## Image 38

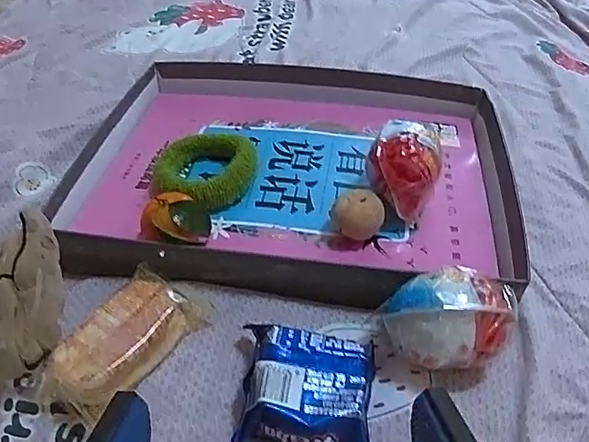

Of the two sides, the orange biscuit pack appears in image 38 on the left.
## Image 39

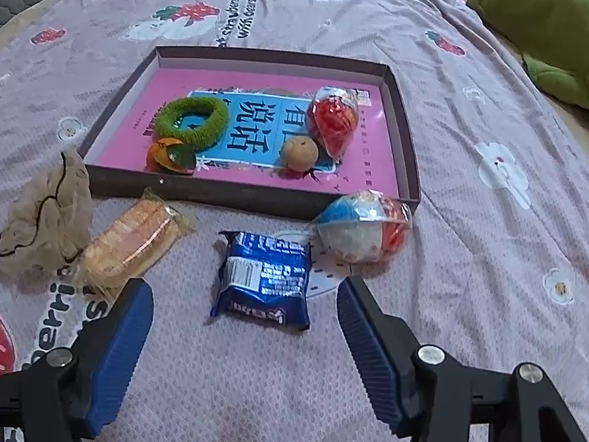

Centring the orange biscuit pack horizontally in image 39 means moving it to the right.
